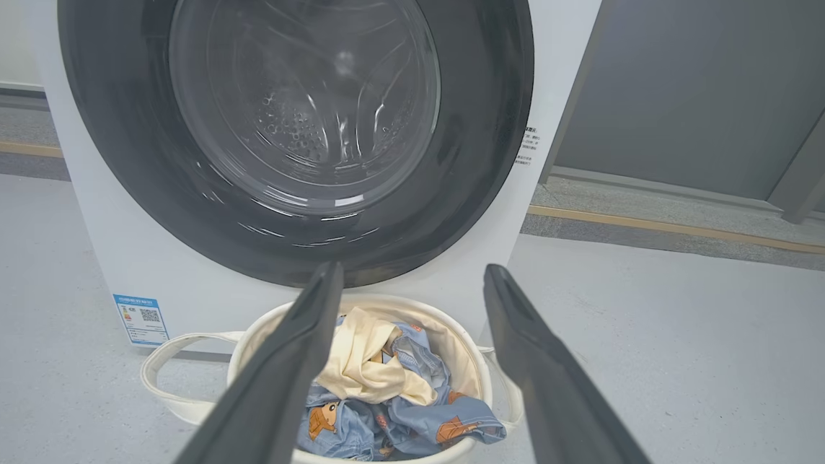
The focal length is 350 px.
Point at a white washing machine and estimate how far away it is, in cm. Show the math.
Location: (306, 125)
Opposite edges: (68, 164), (542, 164)
Size in pixels = 542 - 68 = 474 px
True size ~ 59.5 cm
Depth = focal length * true size / size in pixels = 350 * 59.5 / 474 = 43.9 cm
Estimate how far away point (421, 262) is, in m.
0.48
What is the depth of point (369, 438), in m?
0.38
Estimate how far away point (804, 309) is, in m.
1.12
